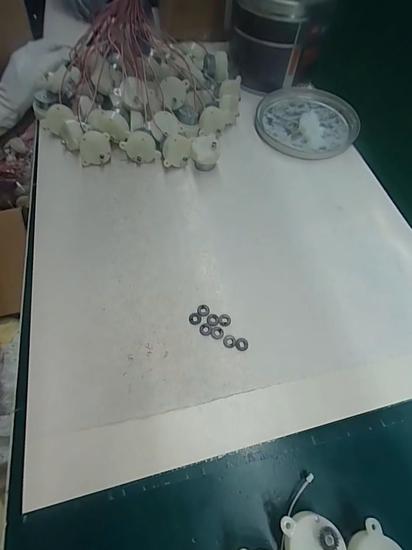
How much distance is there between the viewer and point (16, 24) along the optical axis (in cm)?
50.5

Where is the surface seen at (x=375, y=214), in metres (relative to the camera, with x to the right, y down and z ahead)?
(0.183, -0.065, 0.302)

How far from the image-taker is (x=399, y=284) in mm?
265

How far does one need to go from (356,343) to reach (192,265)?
160 millimetres

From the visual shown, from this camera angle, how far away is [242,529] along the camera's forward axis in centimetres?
17.9

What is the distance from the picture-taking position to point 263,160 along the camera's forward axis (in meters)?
0.333

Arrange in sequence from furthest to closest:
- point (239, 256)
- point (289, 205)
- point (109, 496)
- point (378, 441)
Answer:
point (289, 205) > point (239, 256) > point (378, 441) > point (109, 496)

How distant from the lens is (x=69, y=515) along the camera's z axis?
180 mm

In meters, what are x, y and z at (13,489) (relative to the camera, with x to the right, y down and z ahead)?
(-0.128, 0.142, 0.185)

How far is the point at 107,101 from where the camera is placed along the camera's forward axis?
0.329m

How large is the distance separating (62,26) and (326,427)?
71.6 centimetres

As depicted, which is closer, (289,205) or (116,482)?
(116,482)

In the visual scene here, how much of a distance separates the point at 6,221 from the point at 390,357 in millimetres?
451

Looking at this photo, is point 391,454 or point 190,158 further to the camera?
point 190,158

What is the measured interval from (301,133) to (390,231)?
16.2 cm

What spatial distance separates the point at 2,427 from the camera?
26.0cm

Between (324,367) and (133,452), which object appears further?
(324,367)

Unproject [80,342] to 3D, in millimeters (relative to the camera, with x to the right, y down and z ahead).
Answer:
(-103, 55, 230)

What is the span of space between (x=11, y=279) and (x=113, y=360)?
0.843 feet

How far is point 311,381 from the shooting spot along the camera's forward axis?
8.78 inches

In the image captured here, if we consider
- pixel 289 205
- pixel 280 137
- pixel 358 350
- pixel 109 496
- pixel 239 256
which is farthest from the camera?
pixel 280 137

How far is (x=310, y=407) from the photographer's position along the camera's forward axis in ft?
0.703

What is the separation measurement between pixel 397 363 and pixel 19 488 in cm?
29.4
